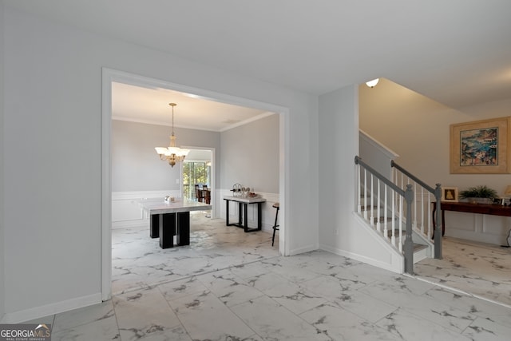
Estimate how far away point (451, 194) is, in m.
4.84
